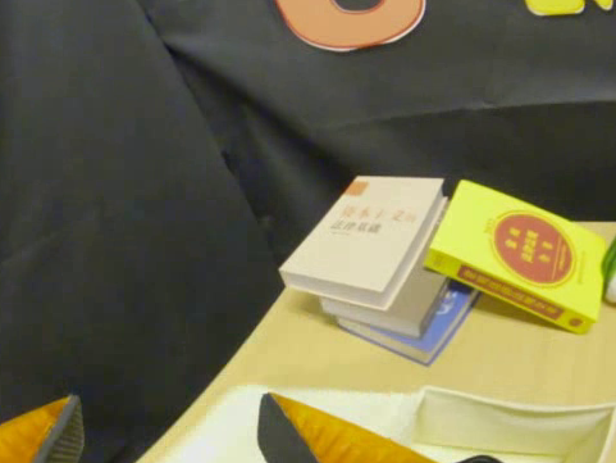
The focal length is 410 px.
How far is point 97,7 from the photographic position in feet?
2.168

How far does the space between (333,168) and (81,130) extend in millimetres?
539

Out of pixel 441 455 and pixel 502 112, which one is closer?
pixel 441 455

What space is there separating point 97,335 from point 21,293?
8.20 inches

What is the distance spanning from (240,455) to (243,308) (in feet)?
2.042

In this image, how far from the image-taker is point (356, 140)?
83.6cm

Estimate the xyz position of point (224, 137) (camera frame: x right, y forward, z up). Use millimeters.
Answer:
(-188, 932, 251)

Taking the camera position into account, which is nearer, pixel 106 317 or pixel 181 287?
pixel 106 317

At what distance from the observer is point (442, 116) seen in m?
0.730

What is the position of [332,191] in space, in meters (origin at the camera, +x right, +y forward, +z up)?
(0.058, 0.948, 0.102)

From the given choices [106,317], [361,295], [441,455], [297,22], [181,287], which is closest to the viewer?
[441,455]

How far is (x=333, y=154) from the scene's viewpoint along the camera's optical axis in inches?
34.34

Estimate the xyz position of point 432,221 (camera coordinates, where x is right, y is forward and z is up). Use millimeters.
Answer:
(195, 619, 16)

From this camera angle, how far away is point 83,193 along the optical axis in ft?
2.373

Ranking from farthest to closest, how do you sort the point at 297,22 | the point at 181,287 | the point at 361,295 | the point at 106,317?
1. the point at 181,287
2. the point at 106,317
3. the point at 297,22
4. the point at 361,295

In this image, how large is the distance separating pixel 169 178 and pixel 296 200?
1.011 ft

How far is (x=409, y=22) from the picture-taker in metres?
0.636

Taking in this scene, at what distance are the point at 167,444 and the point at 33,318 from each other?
440 mm

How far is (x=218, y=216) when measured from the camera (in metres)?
0.955

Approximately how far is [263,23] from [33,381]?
1.005m

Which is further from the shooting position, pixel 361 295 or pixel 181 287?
pixel 181 287

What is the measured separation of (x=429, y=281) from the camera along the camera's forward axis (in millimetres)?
553

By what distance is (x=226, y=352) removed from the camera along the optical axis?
41.66 inches
